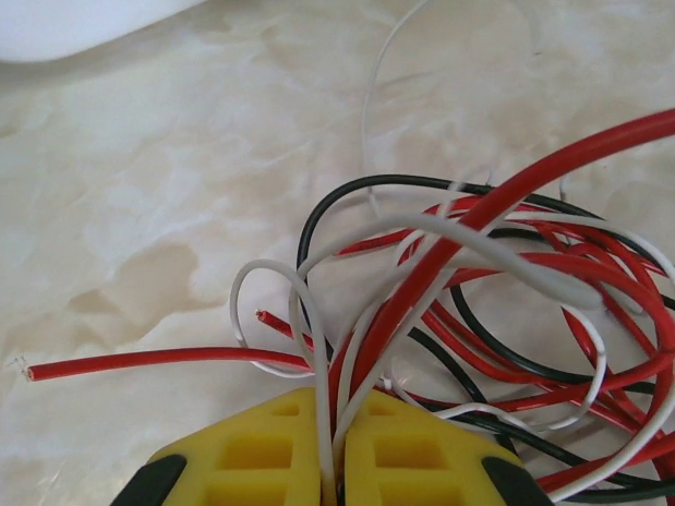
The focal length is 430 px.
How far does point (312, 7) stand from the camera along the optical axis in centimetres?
17.8

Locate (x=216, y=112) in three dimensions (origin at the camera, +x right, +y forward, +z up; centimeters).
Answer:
(-4.4, 15.6, 5.1)

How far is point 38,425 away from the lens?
117 millimetres

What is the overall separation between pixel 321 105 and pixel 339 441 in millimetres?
127

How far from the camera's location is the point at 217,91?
159 millimetres

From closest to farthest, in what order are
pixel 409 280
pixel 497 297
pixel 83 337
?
pixel 409 280, pixel 83 337, pixel 497 297

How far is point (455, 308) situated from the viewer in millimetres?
142

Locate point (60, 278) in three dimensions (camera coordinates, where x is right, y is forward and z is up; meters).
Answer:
(-0.086, 0.130, -0.008)

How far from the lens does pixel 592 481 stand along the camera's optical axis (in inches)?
4.57

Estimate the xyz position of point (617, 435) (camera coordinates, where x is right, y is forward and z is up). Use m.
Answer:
(0.088, 0.135, -0.058)

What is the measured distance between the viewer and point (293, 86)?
164mm

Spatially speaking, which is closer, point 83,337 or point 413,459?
point 413,459

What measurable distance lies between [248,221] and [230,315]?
0.032 m

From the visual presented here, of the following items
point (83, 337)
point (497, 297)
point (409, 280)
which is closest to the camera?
point (409, 280)

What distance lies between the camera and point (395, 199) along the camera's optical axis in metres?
0.153

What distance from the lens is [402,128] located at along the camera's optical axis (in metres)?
0.164

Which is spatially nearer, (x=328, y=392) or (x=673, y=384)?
(x=328, y=392)

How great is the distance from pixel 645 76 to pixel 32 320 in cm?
25.3

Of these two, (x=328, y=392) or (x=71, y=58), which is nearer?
(x=328, y=392)

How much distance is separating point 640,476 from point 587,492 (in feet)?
0.074

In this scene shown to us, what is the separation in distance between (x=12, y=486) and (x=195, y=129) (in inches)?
4.72

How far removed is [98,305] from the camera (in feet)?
0.424

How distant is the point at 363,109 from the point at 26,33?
0.370 ft
